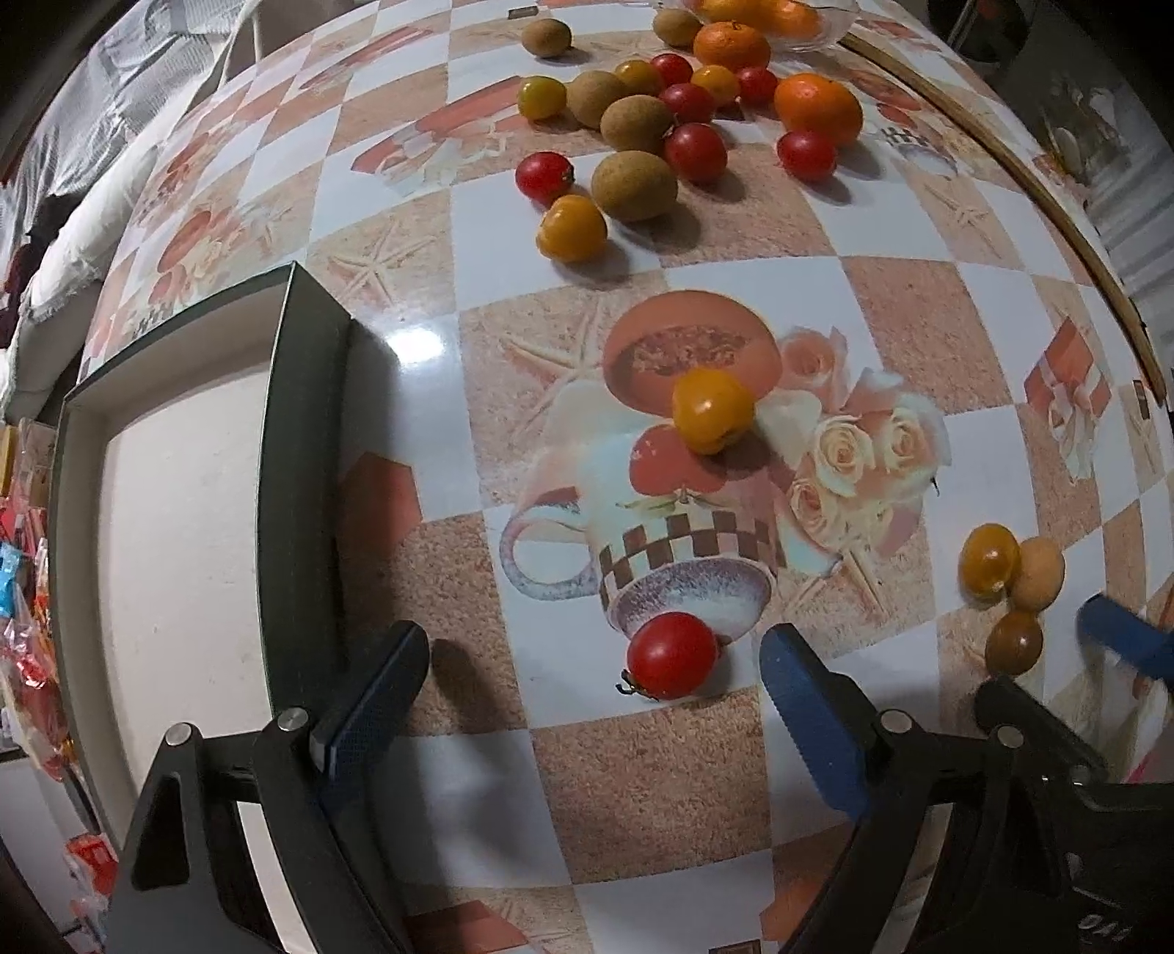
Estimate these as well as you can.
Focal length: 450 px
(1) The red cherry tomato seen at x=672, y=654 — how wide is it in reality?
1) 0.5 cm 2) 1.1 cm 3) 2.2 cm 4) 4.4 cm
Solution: 3)
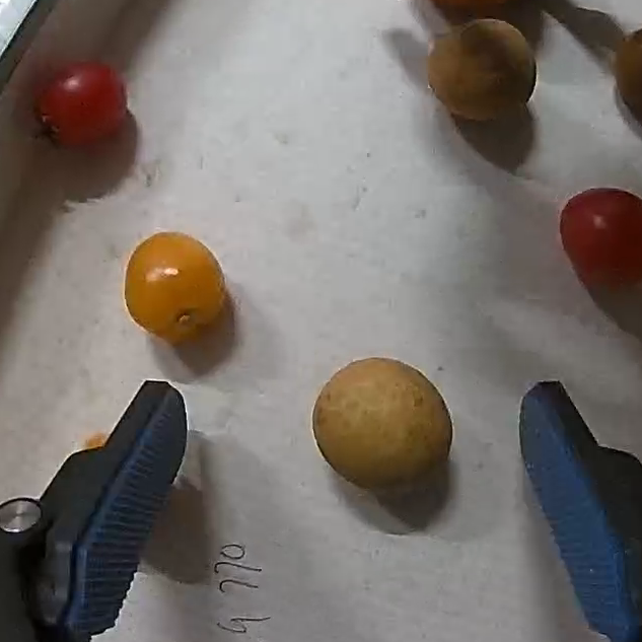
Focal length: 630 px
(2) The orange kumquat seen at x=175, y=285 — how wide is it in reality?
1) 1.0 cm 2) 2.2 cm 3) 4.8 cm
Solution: 2)
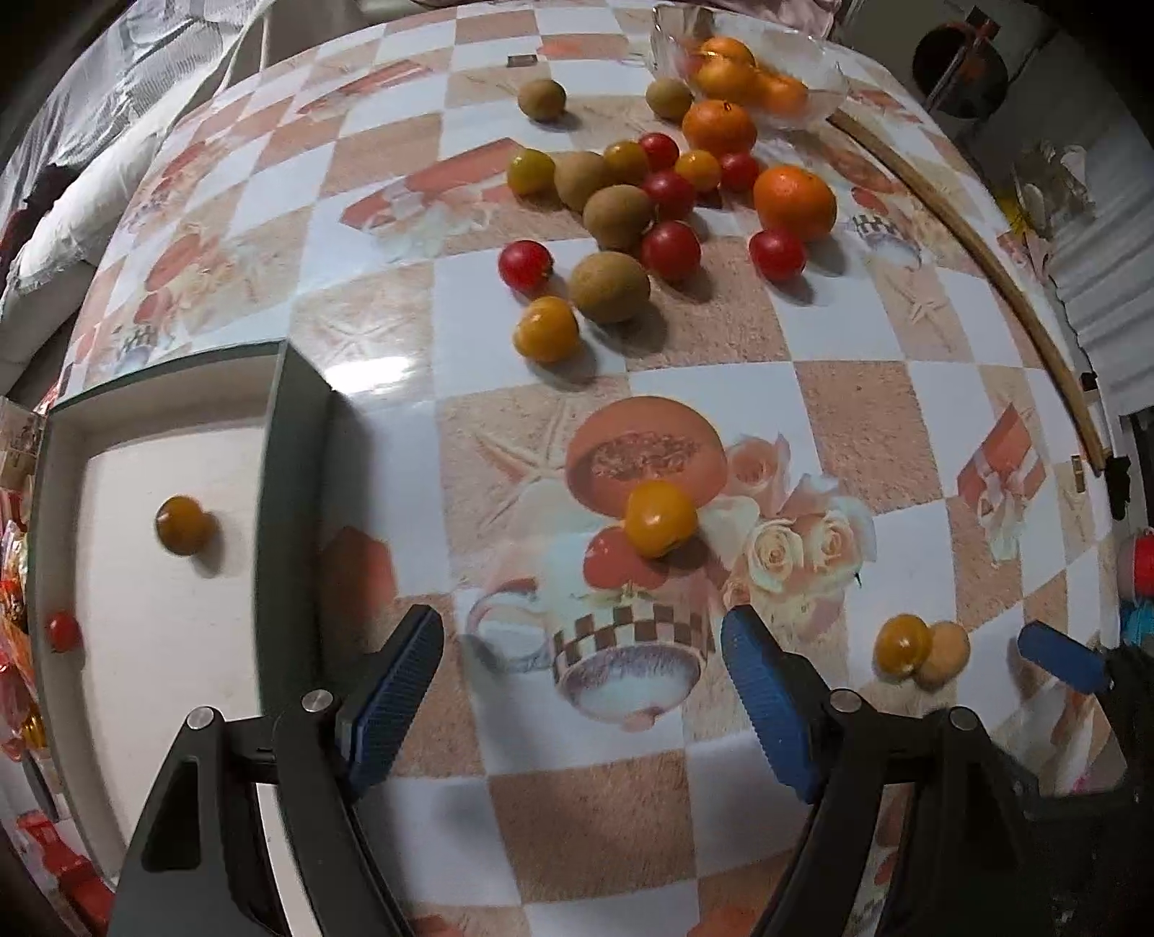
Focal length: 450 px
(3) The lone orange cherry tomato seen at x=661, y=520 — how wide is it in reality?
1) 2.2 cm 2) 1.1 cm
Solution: 1)
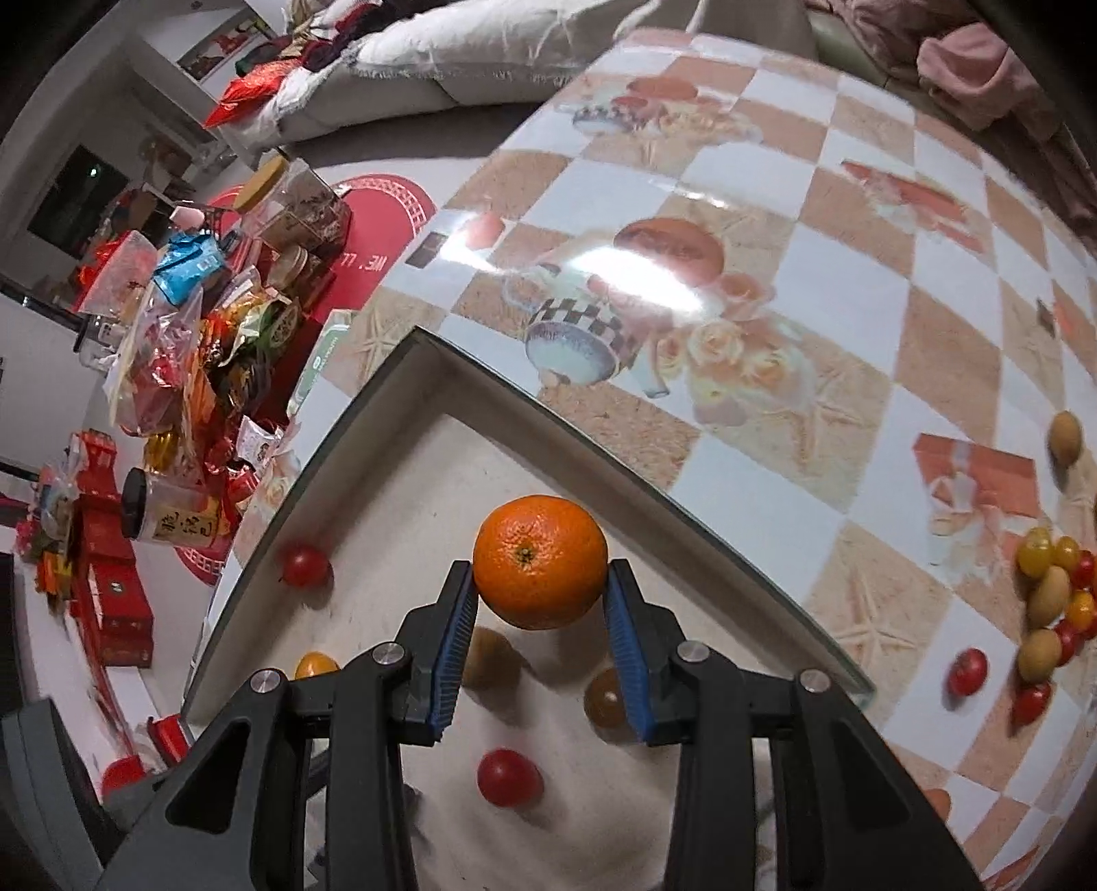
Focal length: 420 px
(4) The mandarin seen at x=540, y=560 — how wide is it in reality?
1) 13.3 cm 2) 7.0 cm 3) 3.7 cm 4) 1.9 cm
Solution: 3)
